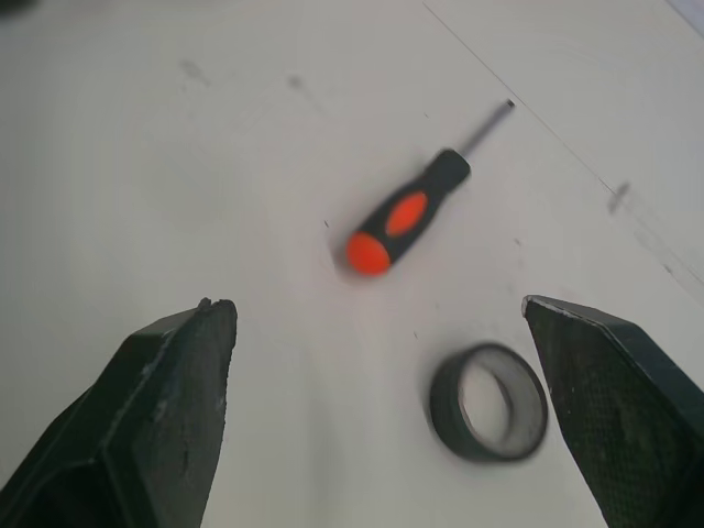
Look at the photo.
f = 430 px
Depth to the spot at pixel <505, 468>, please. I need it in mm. The depth is 188 millimetres.
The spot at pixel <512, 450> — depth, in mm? About 179 millimetres from the camera.
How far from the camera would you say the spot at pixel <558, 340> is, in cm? I'd estimate 8.8 centimetres.
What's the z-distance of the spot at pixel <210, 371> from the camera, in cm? I'd estimate 8.3 centimetres.
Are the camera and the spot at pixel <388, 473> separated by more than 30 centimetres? No.
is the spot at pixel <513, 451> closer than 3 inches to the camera No.
